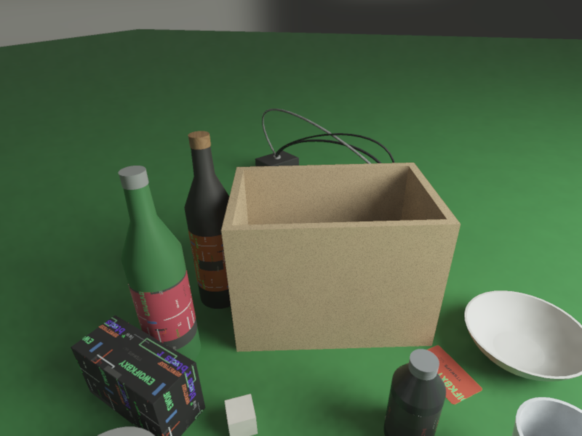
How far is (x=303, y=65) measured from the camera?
9.097ft

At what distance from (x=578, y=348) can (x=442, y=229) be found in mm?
285

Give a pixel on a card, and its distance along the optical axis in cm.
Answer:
(455,377), 55.3 cm

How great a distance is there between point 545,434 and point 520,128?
1366 mm

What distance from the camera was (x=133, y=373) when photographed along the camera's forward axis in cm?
46.1

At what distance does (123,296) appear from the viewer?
28.13 inches

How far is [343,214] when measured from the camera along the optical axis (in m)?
0.699

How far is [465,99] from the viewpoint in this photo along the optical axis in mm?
1876

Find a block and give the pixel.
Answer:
(241, 416)

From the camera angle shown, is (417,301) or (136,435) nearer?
(136,435)

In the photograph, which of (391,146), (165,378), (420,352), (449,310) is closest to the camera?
(420,352)

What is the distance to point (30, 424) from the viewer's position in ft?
1.659

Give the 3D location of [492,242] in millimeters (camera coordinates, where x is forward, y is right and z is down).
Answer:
(841, 432, 52)

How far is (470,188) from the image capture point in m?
1.064

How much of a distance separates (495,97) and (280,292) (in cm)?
182.6

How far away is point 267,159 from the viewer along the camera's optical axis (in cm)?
113.6

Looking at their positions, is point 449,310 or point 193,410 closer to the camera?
point 193,410

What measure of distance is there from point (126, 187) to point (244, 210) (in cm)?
22.6

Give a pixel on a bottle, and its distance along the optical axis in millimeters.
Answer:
(207, 224), 593 millimeters

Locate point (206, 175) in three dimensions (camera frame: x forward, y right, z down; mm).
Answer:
(578, -125, -63)
